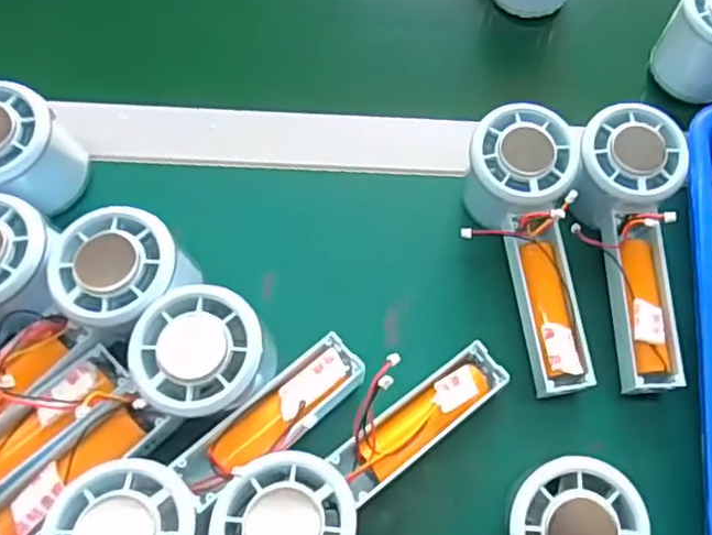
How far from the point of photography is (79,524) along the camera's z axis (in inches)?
11.79

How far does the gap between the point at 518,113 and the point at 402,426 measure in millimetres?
173

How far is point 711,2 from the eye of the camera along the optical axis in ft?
1.30

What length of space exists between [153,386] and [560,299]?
20.0cm

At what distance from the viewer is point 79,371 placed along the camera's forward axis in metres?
0.35

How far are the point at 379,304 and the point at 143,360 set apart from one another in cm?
13.0

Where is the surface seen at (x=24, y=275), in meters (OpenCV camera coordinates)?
(-0.150, 0.003, 0.344)

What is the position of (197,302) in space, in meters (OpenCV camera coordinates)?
(-0.071, 0.015, 0.332)

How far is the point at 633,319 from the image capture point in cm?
34.7

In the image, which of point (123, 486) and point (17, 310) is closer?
point (123, 486)

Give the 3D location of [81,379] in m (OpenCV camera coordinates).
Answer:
(-0.128, 0.052, 0.354)

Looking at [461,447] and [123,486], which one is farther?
[461,447]

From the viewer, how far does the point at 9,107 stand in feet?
1.24

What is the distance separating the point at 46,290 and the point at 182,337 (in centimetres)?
7.1

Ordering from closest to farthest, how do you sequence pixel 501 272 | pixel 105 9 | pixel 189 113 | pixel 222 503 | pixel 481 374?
1. pixel 222 503
2. pixel 481 374
3. pixel 501 272
4. pixel 189 113
5. pixel 105 9

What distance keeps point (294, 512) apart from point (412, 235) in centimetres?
17.7

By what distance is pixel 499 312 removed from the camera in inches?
15.10

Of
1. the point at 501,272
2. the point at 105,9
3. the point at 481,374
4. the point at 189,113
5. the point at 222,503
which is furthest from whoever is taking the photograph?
the point at 105,9

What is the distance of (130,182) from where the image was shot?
43.5cm

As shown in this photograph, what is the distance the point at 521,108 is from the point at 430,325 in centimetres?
12.7

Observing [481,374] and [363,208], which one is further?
[363,208]

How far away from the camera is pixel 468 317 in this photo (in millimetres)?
383

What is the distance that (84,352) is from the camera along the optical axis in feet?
1.17
